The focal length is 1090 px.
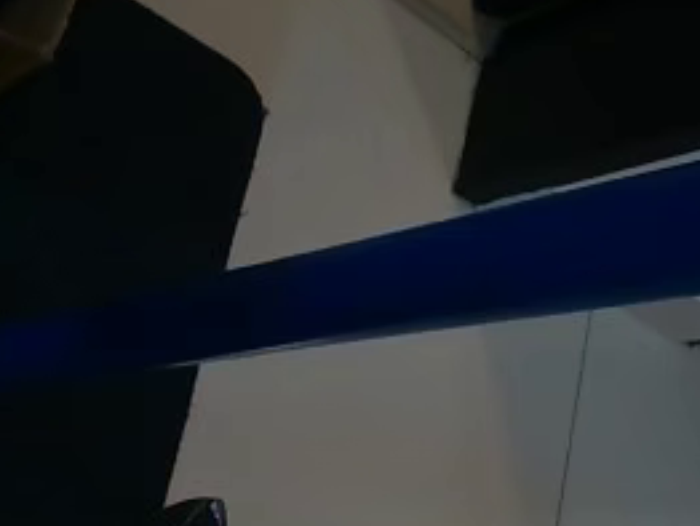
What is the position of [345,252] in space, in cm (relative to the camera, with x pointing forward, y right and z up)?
(17.7, -0.1, 0.2)

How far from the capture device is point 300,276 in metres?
0.184

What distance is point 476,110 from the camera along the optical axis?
2.989 ft

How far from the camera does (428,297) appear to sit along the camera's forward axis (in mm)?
163

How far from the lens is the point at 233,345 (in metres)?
0.203

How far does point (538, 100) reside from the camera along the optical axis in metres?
0.868

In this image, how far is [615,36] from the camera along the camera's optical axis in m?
0.836

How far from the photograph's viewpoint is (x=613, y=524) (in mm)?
944

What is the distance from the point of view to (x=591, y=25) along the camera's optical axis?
85.8cm

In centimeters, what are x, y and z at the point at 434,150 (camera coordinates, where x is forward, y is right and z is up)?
(89.6, 6.9, 9.4)

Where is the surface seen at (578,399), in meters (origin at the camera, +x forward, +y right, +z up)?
(0.939, 0.203, -0.121)

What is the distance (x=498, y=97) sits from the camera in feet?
2.952
